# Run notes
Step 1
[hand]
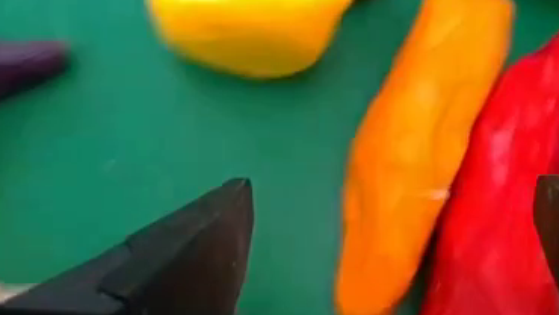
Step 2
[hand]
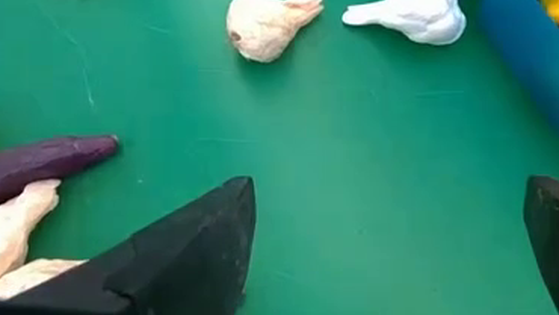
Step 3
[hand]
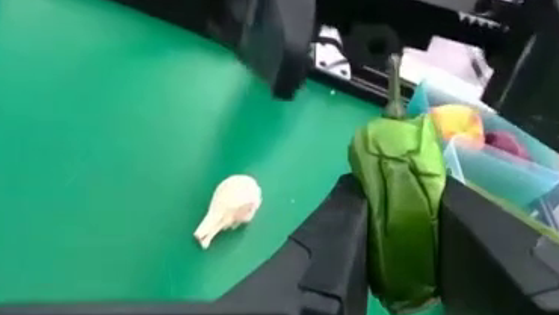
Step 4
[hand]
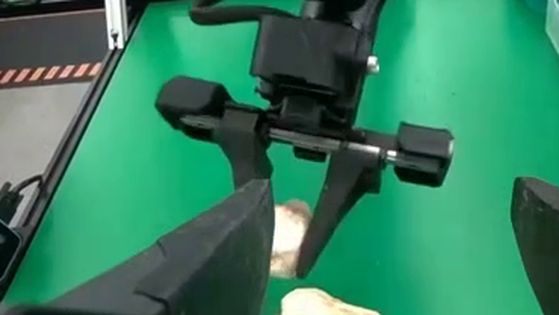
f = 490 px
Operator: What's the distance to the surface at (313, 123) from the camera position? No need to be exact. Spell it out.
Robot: Eleven inches.
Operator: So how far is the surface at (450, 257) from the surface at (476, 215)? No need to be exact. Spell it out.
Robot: Two inches.
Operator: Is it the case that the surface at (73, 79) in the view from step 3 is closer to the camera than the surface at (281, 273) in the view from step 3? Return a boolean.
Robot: False
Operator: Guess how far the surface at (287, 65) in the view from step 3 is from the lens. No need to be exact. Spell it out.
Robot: Four inches.
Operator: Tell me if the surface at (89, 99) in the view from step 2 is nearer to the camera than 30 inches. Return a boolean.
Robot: True
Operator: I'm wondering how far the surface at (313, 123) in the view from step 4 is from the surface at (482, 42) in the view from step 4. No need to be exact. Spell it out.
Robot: Fifteen inches.
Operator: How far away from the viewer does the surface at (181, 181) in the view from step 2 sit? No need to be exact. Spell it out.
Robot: Eleven inches.
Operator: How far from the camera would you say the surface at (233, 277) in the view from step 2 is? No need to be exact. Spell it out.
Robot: Four inches.
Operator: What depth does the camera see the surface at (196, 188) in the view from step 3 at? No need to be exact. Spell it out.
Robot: Eighteen inches.
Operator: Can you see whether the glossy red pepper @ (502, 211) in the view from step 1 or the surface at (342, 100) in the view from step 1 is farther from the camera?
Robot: The surface at (342, 100) in the view from step 1.
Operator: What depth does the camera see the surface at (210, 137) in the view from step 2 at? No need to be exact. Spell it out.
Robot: Twelve inches.
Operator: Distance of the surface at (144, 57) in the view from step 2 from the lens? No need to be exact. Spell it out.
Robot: Thirteen inches.
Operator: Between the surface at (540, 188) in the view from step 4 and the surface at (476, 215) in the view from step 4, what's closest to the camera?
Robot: The surface at (540, 188) in the view from step 4.
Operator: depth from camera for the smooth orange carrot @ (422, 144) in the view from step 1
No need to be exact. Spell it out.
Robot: Six inches.
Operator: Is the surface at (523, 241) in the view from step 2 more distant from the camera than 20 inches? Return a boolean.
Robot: False
